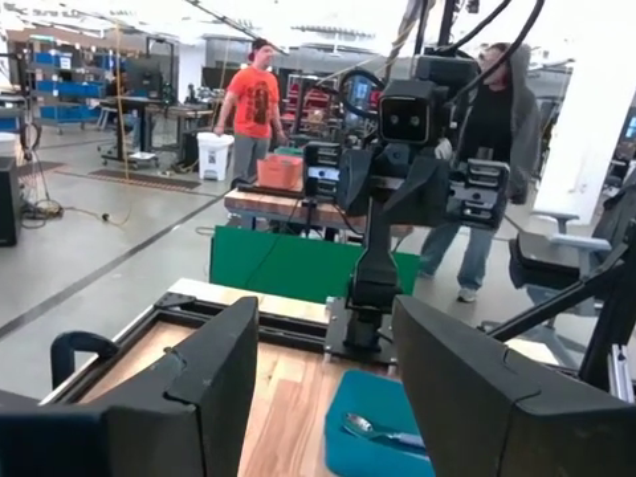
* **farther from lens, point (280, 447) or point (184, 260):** Point (184, 260).
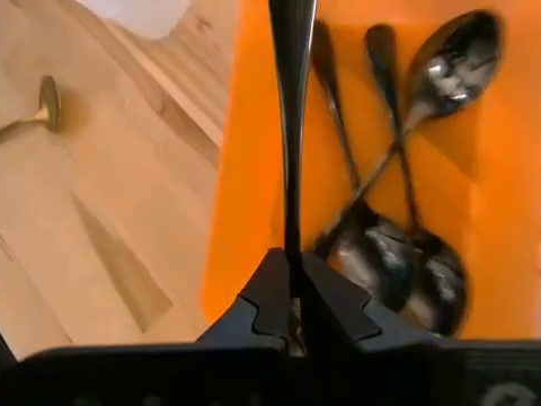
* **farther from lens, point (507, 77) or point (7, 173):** Point (7, 173).
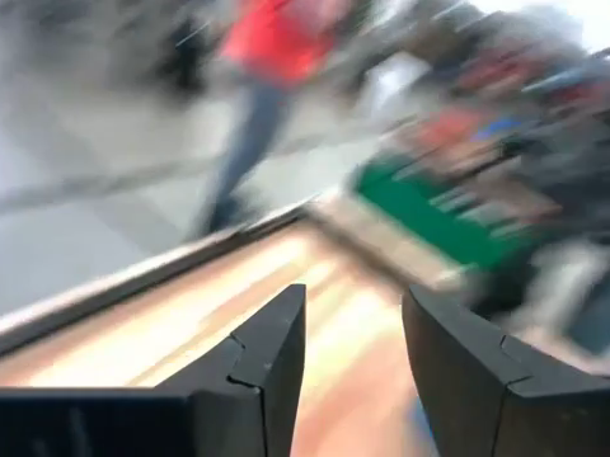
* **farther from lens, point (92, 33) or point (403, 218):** Point (92, 33).
